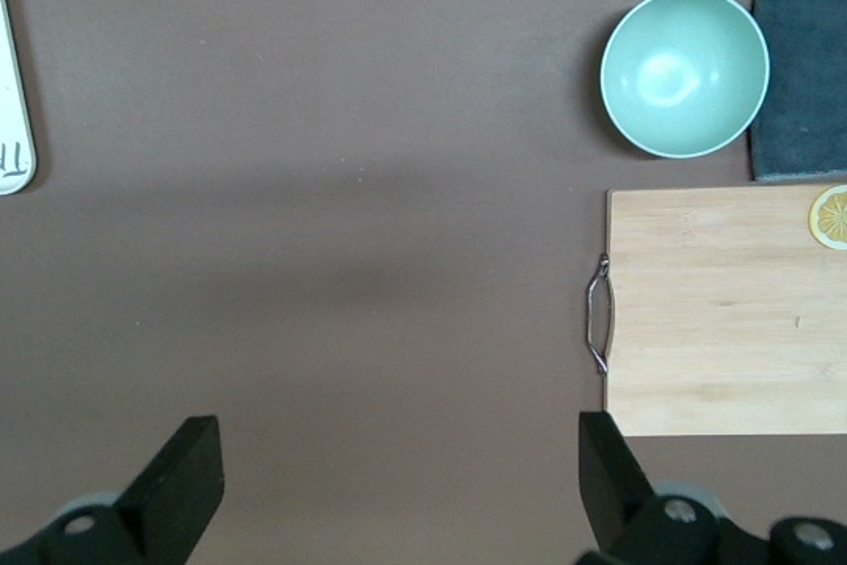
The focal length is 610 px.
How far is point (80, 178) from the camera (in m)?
0.567
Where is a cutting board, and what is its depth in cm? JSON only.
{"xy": [742, 336], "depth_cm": 55.7}
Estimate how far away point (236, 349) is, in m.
0.589
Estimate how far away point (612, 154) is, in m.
0.547
